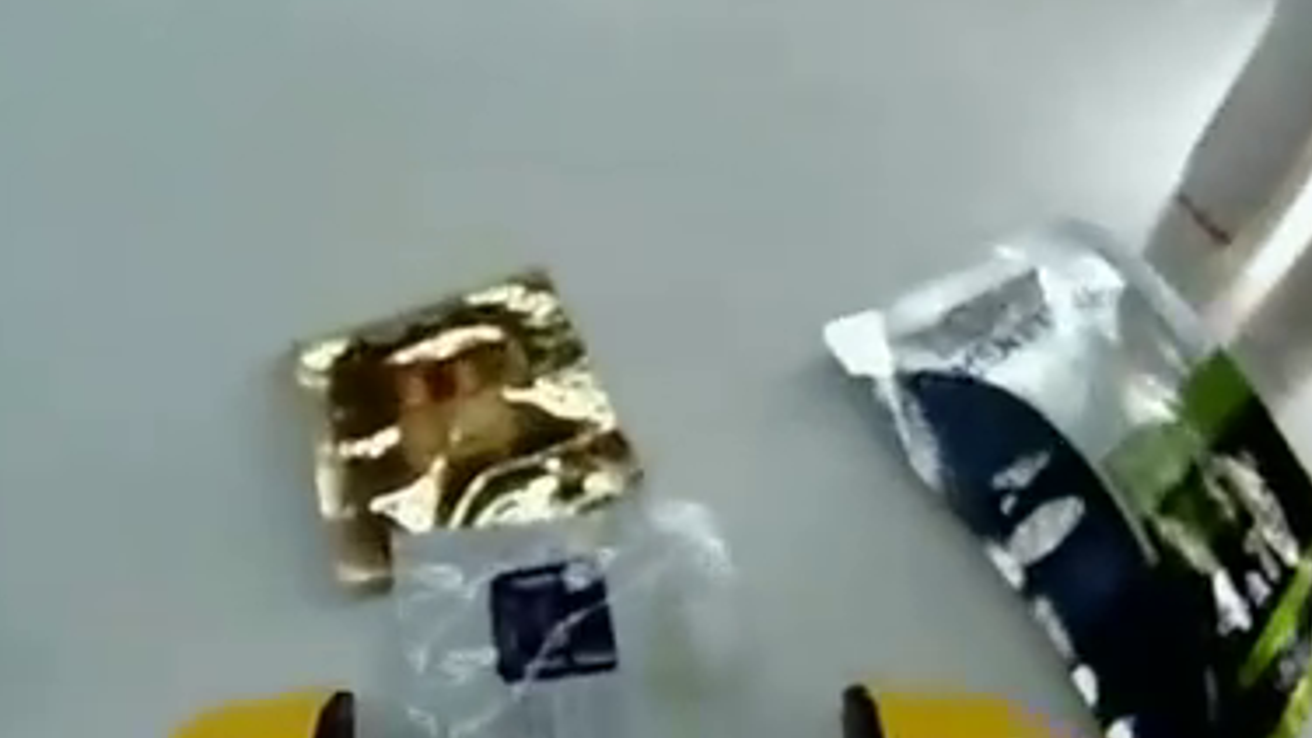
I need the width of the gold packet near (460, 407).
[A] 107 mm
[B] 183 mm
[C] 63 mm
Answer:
C
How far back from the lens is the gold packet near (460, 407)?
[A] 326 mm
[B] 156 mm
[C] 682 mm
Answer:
B
